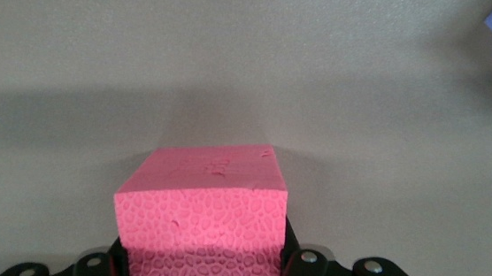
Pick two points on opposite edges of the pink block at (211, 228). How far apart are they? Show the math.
Actual span ≈ 5.8 cm
Edge pixels: (119, 228), (284, 228)
Span in the image = 284 - 119 = 165 px
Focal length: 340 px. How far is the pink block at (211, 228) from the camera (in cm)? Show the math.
Depth = focal length * actual span / span in the image = 340 * 5.8 / 165 = 12.0 cm
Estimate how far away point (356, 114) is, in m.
0.17
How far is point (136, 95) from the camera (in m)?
0.17
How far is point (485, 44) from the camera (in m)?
0.17
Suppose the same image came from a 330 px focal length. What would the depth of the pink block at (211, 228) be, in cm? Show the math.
Depth = focal length * actual span / span in the image = 330 * 5.8 / 165 = 11.6 cm
